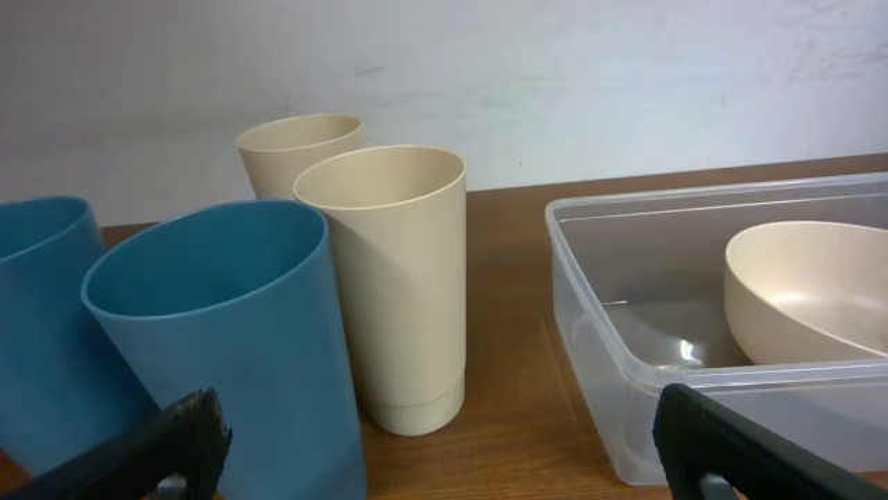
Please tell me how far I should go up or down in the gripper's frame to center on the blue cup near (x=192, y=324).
down 2.0 centimetres
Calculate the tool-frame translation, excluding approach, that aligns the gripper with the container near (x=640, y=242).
right 15.6 centimetres; down 8.1 centimetres
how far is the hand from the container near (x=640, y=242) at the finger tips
31.2 centimetres
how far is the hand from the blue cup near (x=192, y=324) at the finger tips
10.8 centimetres
